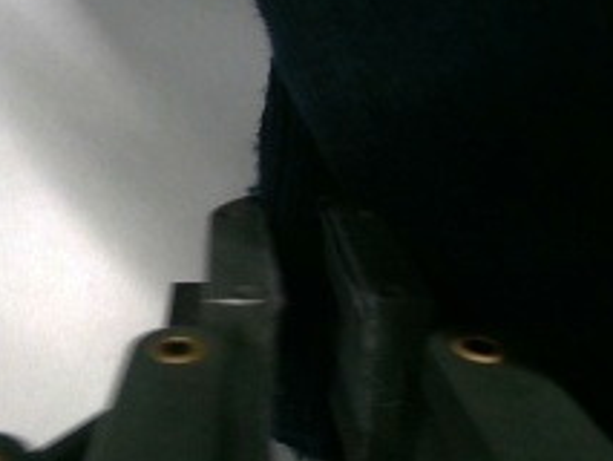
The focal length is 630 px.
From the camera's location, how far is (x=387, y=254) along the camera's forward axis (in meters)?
0.084

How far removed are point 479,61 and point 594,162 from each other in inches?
0.79

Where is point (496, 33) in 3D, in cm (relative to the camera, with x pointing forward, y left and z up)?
(8.4, -2.5, 2.6)

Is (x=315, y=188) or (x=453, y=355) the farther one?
(x=315, y=188)

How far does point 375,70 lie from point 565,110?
1.08 inches

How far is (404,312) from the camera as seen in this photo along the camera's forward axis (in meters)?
0.077

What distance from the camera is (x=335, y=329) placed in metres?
0.090

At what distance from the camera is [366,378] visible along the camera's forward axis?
0.079m

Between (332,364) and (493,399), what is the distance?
31 millimetres

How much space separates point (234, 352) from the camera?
0.077 m

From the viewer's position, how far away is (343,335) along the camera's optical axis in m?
0.086

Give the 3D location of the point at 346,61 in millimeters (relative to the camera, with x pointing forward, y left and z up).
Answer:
(92, -6, 25)

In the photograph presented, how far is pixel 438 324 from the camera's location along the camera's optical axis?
0.258 ft

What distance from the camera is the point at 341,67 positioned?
8.5 centimetres

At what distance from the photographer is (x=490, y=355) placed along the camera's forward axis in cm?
7.3

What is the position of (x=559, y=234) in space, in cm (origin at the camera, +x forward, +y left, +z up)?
(8.7, -3.3, 0.0)

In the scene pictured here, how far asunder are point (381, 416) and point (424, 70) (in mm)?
48

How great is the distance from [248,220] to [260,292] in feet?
0.064

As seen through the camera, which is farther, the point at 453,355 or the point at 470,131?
the point at 470,131
